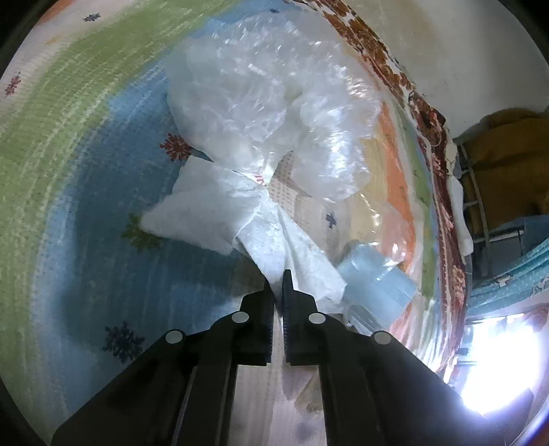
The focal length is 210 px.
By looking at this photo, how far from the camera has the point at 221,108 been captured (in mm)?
80

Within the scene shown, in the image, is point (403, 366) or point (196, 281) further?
point (196, 281)

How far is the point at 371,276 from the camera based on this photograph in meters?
0.174

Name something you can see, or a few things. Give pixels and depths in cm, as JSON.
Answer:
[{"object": "white tissue", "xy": [220, 209], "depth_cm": 10.7}]

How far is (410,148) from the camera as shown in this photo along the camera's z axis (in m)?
0.468

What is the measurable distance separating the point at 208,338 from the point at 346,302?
0.437 feet

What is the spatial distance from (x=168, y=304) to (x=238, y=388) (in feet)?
0.219

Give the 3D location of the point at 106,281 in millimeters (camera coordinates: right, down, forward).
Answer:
(-82, 26, 73)

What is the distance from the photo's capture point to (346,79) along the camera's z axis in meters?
0.076

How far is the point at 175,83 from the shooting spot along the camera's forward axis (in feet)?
0.221

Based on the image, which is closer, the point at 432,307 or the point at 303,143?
the point at 303,143

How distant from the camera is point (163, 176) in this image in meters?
0.102

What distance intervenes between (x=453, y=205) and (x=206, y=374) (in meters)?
1.100

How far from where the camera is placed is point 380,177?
263 mm

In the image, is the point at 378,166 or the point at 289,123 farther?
the point at 378,166

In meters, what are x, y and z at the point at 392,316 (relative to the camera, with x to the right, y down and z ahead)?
(0.106, 0.083, 0.162)

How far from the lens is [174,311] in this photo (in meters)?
0.091

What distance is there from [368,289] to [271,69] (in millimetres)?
177
